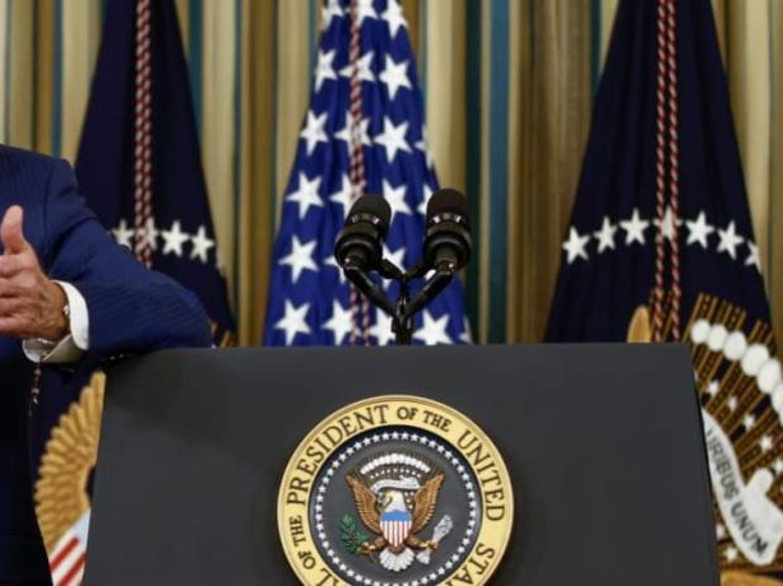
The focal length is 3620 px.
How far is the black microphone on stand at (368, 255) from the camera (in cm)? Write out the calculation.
Endpoints: (378, 194), (386, 314)
Real size: about 17.2 cm
Size in the image = sqrt((386 - 378)^2 + (314 - 194)^2) = 120 px
Distance = focal length * real size / size in the image = 3620 * 17.2 / 120 = 518.9 cm
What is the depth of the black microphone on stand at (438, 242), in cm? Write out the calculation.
Endpoints: (445, 187), (426, 306)
Real size: about 17.2 cm
Size in the image = sqrt((445 - 426)^2 + (306 - 187)^2) = 121 px
Distance = focal length * real size / size in the image = 3620 * 17.2 / 121 = 514.6 cm
